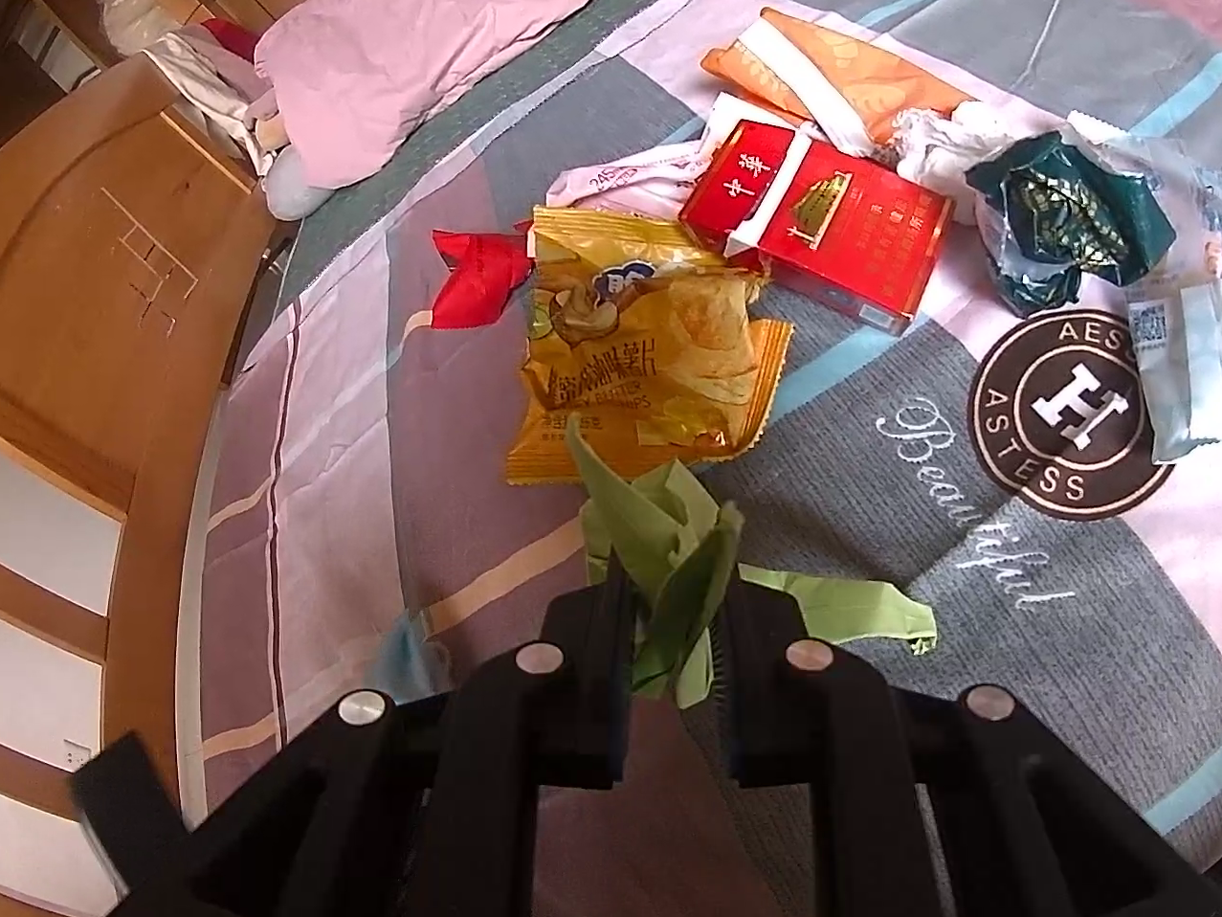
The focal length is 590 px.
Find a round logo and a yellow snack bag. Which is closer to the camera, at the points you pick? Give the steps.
Round logo: at (1058, 415), depth ≈ 17.1 cm
Yellow snack bag: at (644, 338), depth ≈ 21.3 cm
Comparison: 17.1 < 21.3
Answer: round logo
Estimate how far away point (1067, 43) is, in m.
0.241
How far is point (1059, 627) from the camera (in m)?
0.141
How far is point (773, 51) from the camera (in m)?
0.275
